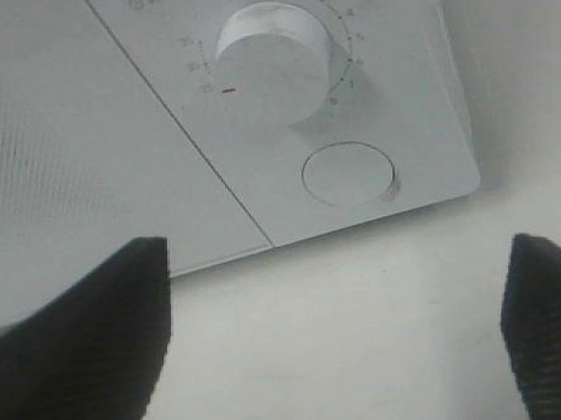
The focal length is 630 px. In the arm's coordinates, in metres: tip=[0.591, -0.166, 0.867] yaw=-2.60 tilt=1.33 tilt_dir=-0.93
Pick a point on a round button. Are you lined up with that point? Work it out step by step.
Round button: pixel (350, 174)
Spot straight below the gripper: below the picture
Offset right in the picture: about -0.015 m
Offset up in the picture: about 0.103 m
Picture right, in the arm's axes = (cos(yaw), sin(yaw)) = (cos(-2.60), sin(-2.60)) = (-0.857, -0.516)
Picture up, in the arm's axes = (-sin(yaw), cos(yaw)) = (0.516, -0.857)
Move = offset right * picture right + offset up * picture up = -0.015 * (-0.857, -0.516) + 0.103 * (0.516, -0.857) = (0.066, -0.081) m
Goal = tip + move = (0.591, -0.166) + (0.066, -0.081) = (0.657, -0.247) m
Distance to move = sqrt(0.066^2 + (-0.081)^2) = 0.104 m
Lined up (within 0.02 m)? 0.104 >= 0.02, so no
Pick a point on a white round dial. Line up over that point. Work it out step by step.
White round dial: pixel (272, 64)
Spot straight below the gripper: below the picture
Offset right in the picture: about -0.017 m
Offset up in the picture: about 0.081 m
Picture right, in the arm's axes = (cos(yaw), sin(yaw)) = (cos(-2.60), sin(-2.60)) = (-0.857, -0.516)
Picture up, in the arm's axes = (-sin(yaw), cos(yaw)) = (0.516, -0.857)
Move = offset right * picture right + offset up * picture up = -0.017 * (-0.857, -0.516) + 0.081 * (0.516, -0.857) = (0.056, -0.061) m
Goal = tip + move = (0.591, -0.166) + (0.056, -0.061) = (0.647, -0.227) m
Distance to move = sqrt(0.056^2 + (-0.061)^2) = 0.083 m
Already lined up (within 0.02 m)? 0.083 >= 0.02, so no
